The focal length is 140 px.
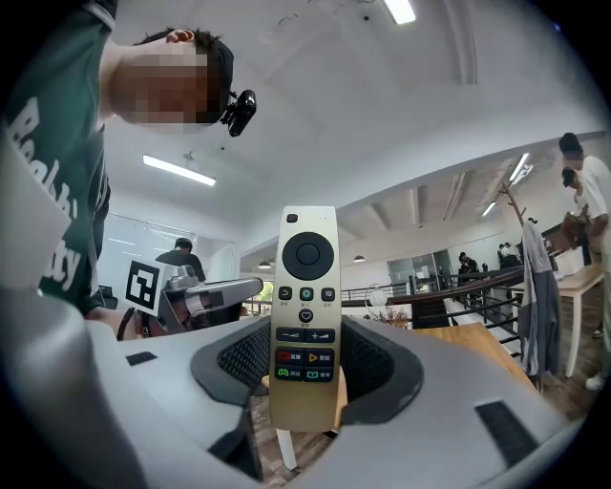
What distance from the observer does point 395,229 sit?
5933 mm

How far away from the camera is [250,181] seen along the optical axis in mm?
3127

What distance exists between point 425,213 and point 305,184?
4.934 metres

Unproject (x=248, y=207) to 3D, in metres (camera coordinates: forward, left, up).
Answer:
(3.655, 1.557, 1.020)

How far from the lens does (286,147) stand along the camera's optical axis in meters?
2.451

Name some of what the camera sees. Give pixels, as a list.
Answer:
- remote (306, 315)

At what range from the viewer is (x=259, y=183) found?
3229 mm

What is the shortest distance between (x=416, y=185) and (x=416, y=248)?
527.1 centimetres

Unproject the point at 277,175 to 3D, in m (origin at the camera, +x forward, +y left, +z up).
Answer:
(2.978, 0.653, 1.558)

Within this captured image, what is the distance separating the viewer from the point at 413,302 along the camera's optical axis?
1.106 m

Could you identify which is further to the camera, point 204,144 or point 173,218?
point 173,218

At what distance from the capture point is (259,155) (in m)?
2.532

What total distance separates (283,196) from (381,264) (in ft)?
17.880

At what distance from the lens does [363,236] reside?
251.23 inches

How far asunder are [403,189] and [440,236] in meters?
5.510

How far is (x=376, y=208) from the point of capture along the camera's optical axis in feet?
14.722

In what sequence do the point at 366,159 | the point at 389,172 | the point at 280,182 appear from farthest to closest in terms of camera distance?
the point at 280,182 → the point at 366,159 → the point at 389,172

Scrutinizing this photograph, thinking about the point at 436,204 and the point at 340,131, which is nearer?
the point at 340,131
